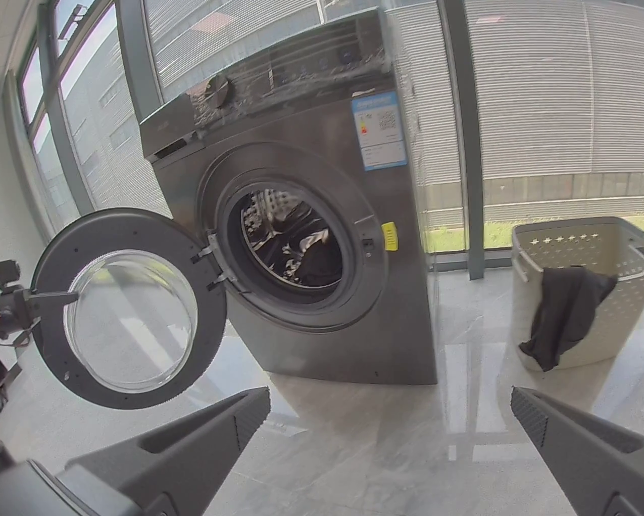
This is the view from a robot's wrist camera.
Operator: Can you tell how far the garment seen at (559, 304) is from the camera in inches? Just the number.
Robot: 14.8
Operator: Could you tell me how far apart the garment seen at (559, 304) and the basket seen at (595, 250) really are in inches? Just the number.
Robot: 14.9
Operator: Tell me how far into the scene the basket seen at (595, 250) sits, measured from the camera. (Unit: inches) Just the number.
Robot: 20.0
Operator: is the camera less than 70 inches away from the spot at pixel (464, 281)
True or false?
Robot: True.
